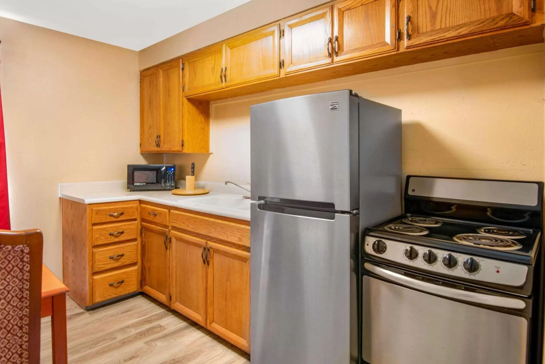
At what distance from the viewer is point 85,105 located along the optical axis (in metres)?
2.97

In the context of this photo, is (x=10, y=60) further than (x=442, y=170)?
Yes

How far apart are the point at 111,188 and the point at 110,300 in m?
1.13

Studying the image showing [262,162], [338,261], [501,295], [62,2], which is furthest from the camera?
[62,2]

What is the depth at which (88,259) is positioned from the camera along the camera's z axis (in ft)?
7.98

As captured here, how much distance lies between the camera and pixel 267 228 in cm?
161

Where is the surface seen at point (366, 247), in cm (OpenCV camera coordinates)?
(40, 28, 134)

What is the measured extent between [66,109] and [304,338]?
284 centimetres

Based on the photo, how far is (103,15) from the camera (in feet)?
8.15

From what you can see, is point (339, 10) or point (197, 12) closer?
point (339, 10)

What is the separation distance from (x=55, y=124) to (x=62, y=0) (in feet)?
3.45

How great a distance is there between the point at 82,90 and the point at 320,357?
3.03 metres

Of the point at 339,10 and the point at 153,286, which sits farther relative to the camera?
the point at 153,286

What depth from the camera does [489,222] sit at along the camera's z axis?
4.89ft

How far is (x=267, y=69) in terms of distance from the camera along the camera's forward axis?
2.11 meters

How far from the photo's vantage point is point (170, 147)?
2.94 m

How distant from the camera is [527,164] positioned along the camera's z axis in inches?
57.2

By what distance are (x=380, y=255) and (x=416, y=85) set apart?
1.05 metres

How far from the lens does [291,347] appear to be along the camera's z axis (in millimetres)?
1517

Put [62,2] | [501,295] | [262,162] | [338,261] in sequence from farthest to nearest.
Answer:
1. [62,2]
2. [262,162]
3. [338,261]
4. [501,295]

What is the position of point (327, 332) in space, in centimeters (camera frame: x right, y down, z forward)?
(24, 67, 138)

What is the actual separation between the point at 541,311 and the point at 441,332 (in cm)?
34

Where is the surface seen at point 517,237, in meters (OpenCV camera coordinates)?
(0.97, 0.22, 1.23)
